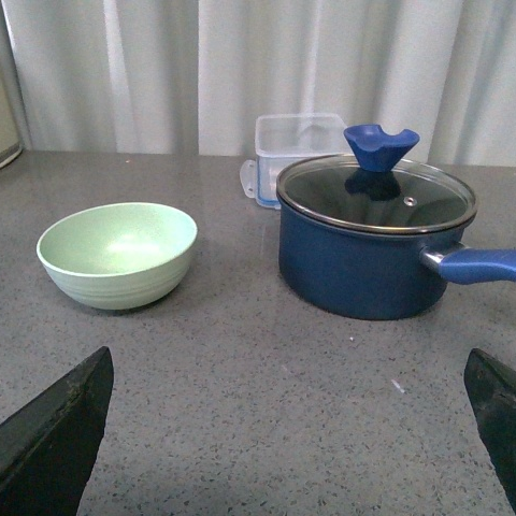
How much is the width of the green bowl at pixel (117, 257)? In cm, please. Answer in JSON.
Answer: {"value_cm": 12.2}
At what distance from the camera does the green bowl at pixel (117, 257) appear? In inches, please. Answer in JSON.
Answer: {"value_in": 16.7}
